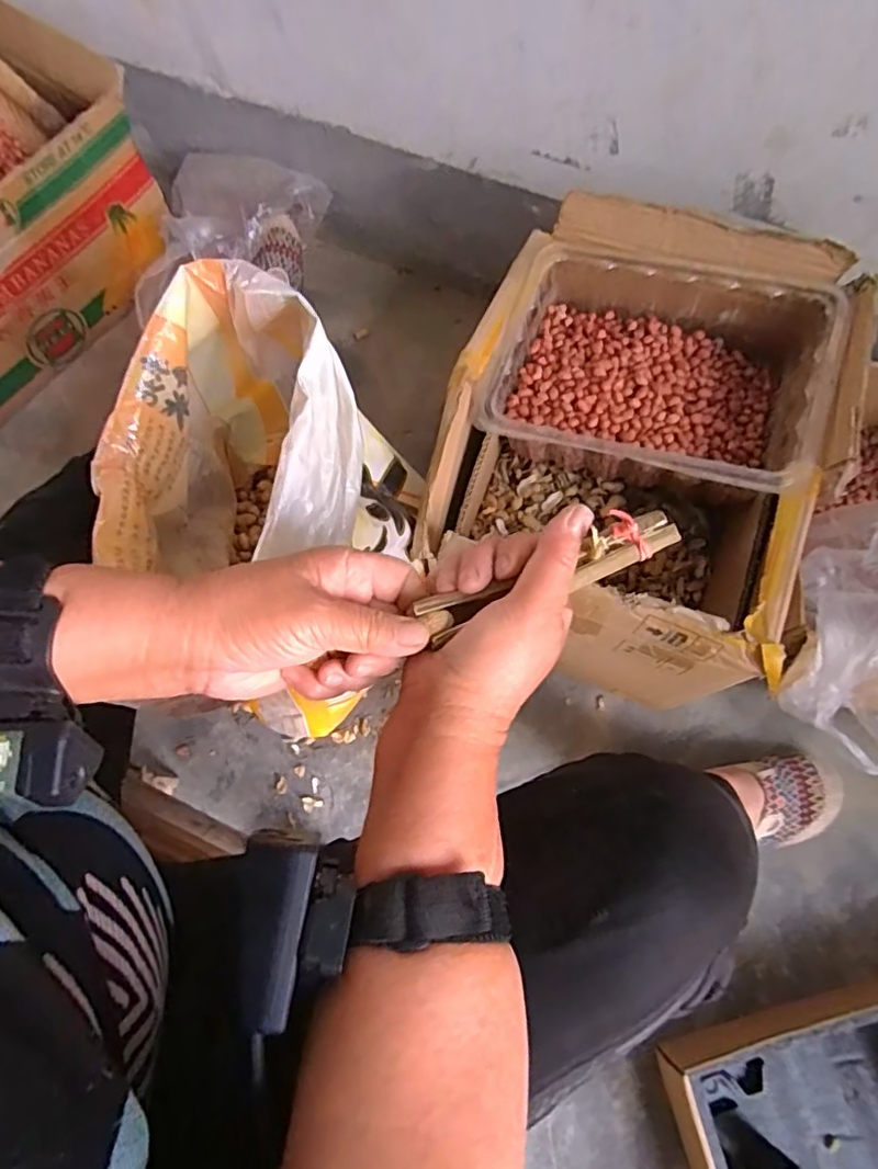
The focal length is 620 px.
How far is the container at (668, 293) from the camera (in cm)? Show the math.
Endpoints: (496, 348), (833, 399)
Real size ≈ 35.3 cm
Apparent size = √((833 − 496)² + (399 − 348)²) = 341 px
Distance = focal length × real size / apparent size = 620 × 35.3 / 341 = 64.2 cm
